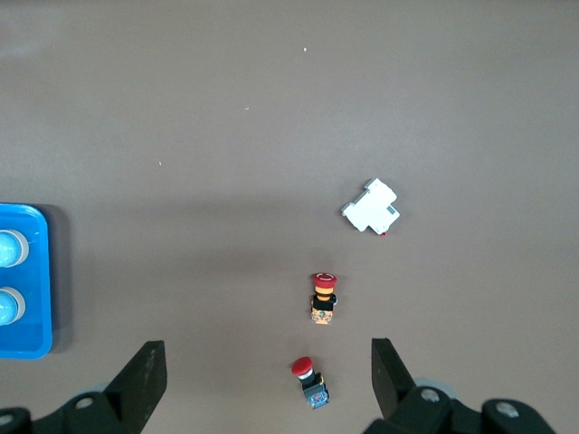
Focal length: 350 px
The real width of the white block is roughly 80 mm.
